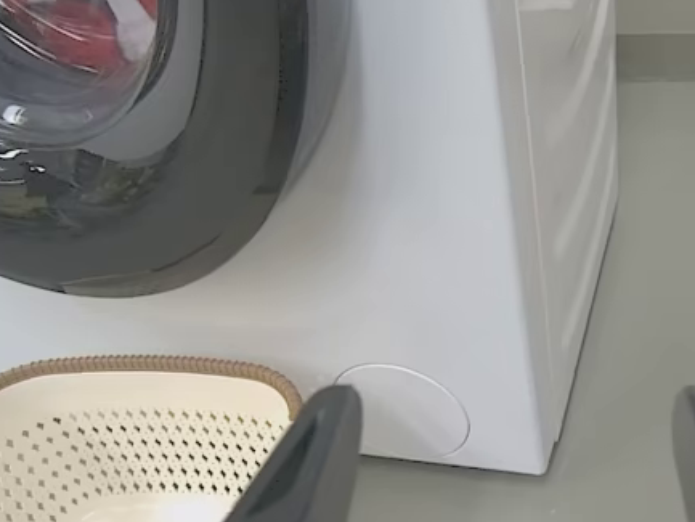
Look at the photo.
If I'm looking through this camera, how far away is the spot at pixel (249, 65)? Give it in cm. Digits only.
39.0
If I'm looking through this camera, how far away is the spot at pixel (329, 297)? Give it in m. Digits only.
0.534
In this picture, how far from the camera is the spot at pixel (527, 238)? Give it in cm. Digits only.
46.9
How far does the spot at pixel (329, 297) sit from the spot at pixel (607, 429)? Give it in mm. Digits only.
260
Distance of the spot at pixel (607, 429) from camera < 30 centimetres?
no
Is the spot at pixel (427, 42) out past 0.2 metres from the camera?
yes
